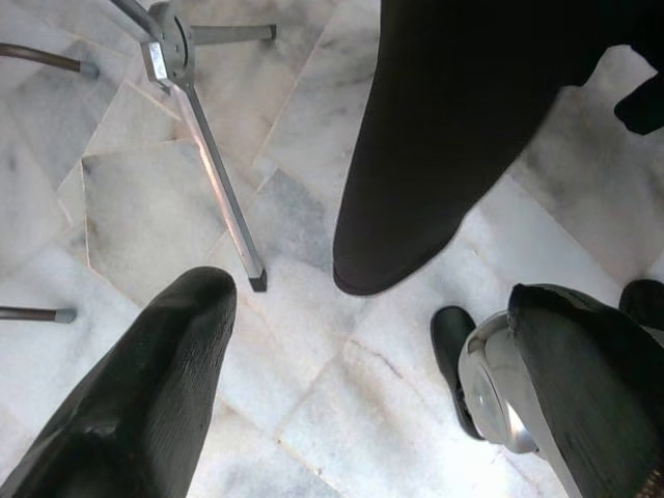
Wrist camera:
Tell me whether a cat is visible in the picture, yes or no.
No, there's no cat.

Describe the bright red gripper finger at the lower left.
The gripper finger at the lower left is black, not red.

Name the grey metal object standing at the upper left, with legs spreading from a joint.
A tripod or stand base

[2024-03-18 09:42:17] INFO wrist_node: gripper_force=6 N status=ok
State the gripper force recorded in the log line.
6 N

Taking depth into account, what's the distance between the marble floor at [145, 208] and the surface at [307, 470]? Round it. Tell me briefly.
0.50 m

Which of the surface at [502, 379] and the surface at [63, 211] is at the front, depth-wise? Answer in a sentence.
I'd say the surface at [502, 379].

